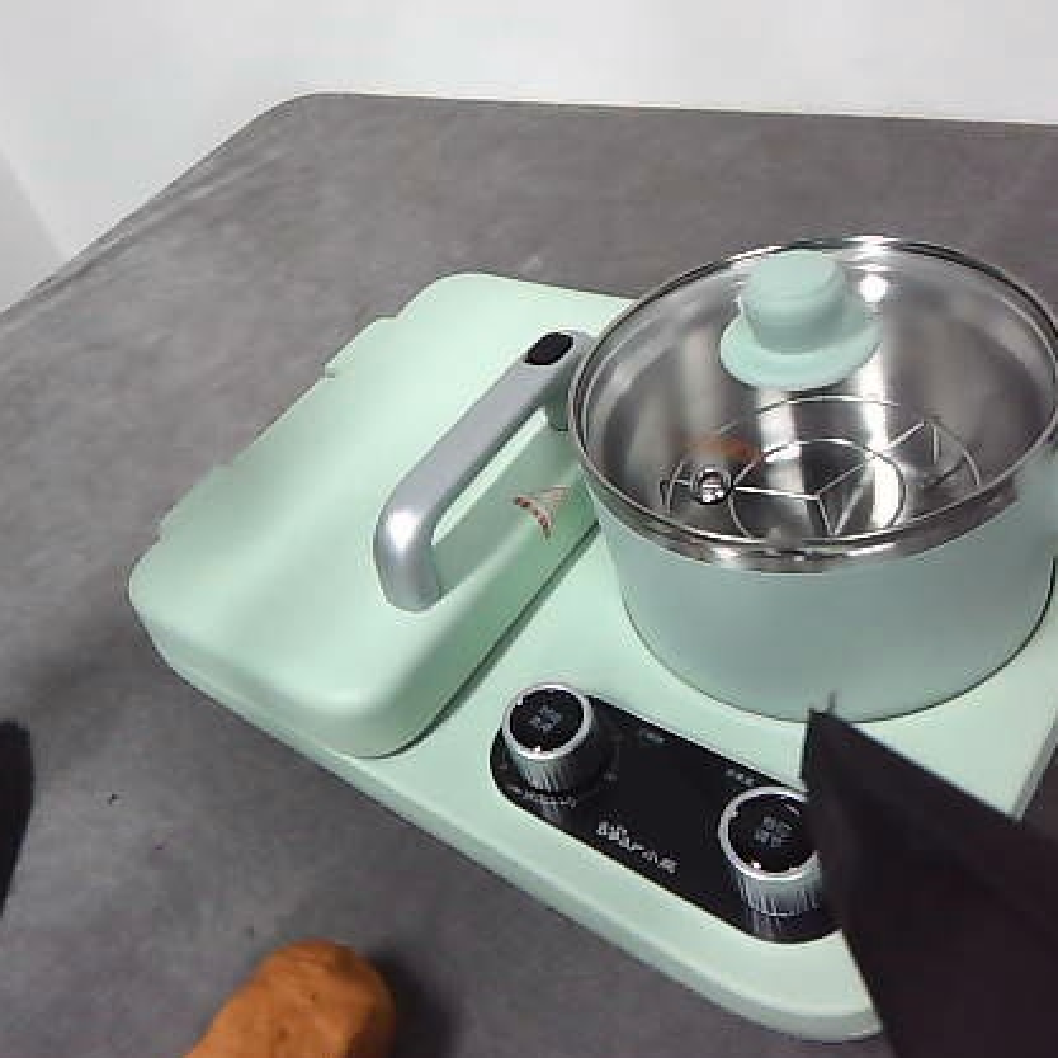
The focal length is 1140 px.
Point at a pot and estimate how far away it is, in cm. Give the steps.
Location: (747, 384)
Edge pixels: (679, 276), (878, 715)
Apparent size = √((878 − 679)² + (715 − 276)²) = 482 px
Physical size ≈ 17.0 cm
Depth = focal length × physical size ÷ apparent size = 1140 × 17.0 ÷ 482 = 40.2 cm
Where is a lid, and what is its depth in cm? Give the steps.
Location: (820, 402)
Edge pixels: (793, 243), (850, 555)
Apparent size = √((850 − 793)² + (555 − 243)²) = 317 px
Physical size ≈ 10.2 cm
Depth = focal length × physical size ÷ apparent size = 1140 × 10.2 ÷ 317 = 36.7 cm
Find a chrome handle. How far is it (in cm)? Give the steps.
Location: (534, 384)
Edge pixels: (384, 588), (570, 334)
Apparent size = √((570 − 384)² + (588 − 334)²) = 315 px
Physical size ≈ 13.0 cm
Depth = focal length × physical size ÷ apparent size = 1140 × 13.0 ÷ 315 = 47.0 cm
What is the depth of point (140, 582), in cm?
50.6
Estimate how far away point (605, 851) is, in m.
0.379
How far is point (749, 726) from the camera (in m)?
0.396
